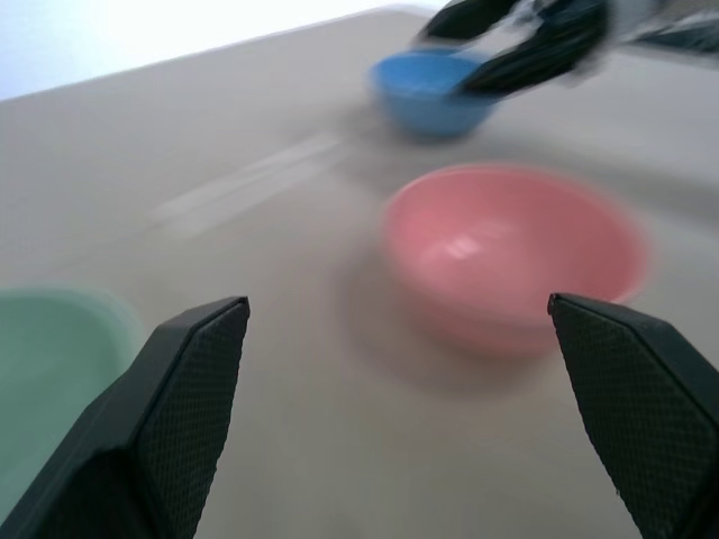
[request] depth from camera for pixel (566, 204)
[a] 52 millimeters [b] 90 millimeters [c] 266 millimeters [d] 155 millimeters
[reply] c
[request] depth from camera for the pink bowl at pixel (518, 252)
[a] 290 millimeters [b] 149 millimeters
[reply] a
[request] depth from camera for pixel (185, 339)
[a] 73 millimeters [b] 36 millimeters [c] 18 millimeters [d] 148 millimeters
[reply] a
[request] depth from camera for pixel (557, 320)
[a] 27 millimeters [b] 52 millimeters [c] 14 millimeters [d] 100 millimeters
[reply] d
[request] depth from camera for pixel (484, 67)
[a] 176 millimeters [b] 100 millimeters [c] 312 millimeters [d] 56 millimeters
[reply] c
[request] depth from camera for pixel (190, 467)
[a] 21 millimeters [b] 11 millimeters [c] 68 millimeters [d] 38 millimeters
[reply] c
